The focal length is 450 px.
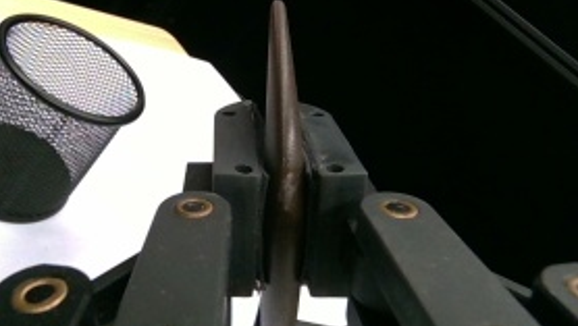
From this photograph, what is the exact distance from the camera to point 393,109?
1238 millimetres

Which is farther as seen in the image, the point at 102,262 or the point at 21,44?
the point at 102,262

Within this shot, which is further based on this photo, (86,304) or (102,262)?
(102,262)

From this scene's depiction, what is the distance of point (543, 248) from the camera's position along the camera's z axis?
111.7cm

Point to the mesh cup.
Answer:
(44,131)

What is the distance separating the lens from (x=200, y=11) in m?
1.47

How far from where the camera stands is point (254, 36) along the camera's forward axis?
140.2cm

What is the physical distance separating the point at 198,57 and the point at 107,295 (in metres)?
1.50

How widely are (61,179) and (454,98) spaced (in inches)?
42.42

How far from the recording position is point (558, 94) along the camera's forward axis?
42.23 inches

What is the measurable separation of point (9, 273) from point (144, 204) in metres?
0.13

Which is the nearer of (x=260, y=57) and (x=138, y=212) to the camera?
(x=138, y=212)

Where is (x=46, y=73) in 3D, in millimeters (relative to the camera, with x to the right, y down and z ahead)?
(-159, -59, 278)

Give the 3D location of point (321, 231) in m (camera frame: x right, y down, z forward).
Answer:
(0.006, 0.013, 0.087)

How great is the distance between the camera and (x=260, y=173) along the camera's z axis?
85mm

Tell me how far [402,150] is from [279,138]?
1.18 m

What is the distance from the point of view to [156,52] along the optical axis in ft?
1.88

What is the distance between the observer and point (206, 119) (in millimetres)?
542
